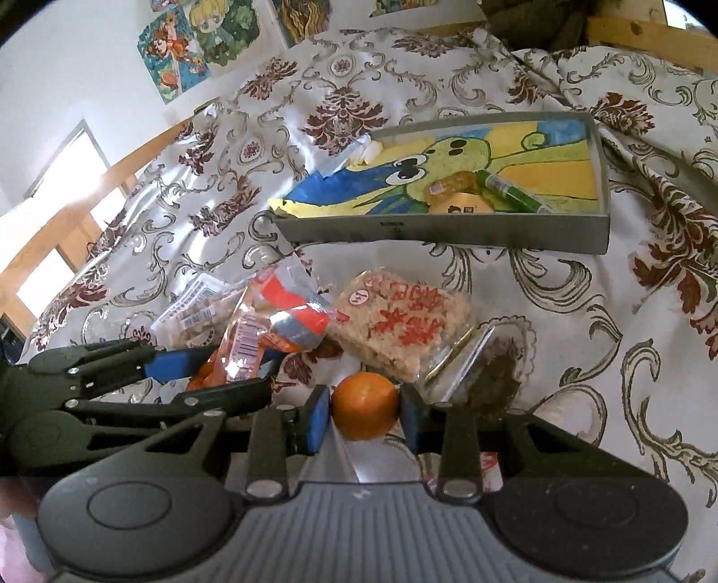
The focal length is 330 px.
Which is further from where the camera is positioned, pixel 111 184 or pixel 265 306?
pixel 111 184

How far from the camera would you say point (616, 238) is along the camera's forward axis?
20.5 centimetres

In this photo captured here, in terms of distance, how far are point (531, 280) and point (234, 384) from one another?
19.7 cm

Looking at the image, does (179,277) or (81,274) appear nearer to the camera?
(179,277)

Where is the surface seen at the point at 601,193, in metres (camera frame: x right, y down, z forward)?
(0.203, -0.100, 0.218)

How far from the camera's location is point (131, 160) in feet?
2.08

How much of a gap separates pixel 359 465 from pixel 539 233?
0.20m

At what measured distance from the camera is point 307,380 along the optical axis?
0.23m

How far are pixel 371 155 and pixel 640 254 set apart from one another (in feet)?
1.32

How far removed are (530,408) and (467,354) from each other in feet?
0.17

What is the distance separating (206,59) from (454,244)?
1.22m

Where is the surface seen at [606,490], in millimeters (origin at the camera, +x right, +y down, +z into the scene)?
(47, 35, 45)

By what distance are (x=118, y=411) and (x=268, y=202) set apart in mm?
394

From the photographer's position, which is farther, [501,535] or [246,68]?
[246,68]

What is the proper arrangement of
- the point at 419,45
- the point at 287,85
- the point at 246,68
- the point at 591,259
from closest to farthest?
1. the point at 591,259
2. the point at 419,45
3. the point at 287,85
4. the point at 246,68

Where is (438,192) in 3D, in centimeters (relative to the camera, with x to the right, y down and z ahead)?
(7.8, -12.3, 32.5)

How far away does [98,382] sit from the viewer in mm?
143

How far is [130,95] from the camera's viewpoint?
0.90m

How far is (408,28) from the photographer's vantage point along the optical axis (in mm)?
769

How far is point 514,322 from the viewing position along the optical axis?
19.7 centimetres

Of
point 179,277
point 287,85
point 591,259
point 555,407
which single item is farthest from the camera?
point 287,85

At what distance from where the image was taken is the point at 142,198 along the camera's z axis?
20.58 inches

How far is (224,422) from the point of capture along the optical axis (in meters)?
0.08
